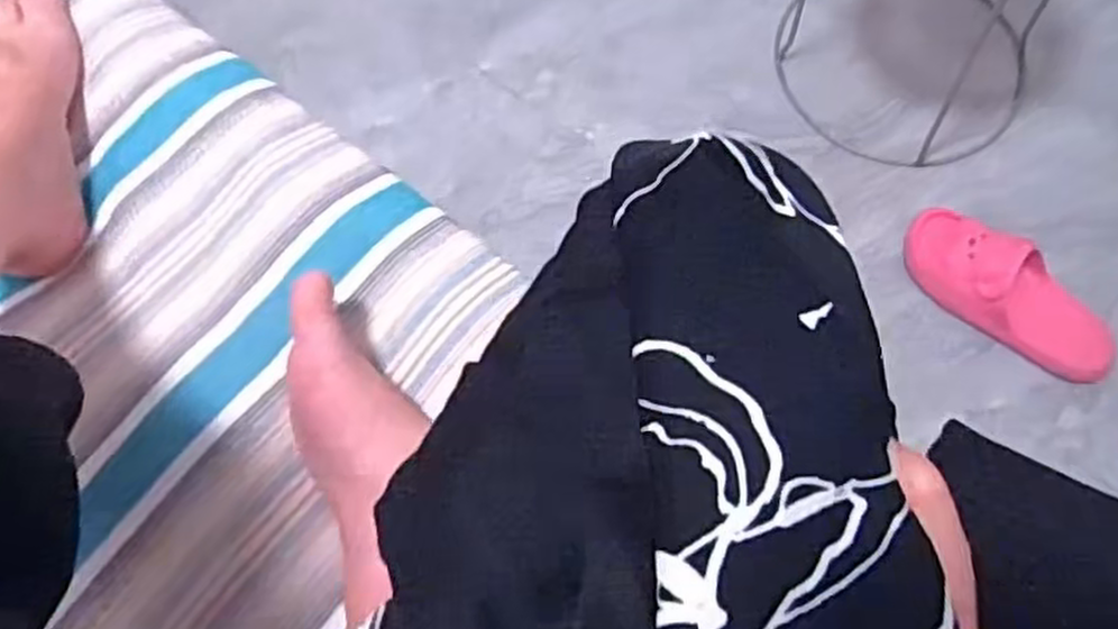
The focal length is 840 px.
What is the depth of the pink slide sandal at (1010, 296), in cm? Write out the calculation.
Opposite edges: (908, 228), (1116, 353)
Actual size ~ 29.7 cm
Size in the image = sqrt((1116 - 908)**2 + (353 - 228)**2) = 243 px
Depth = focal length * actual size / size in the image = 840 * 29.7 / 243 = 102.7 cm
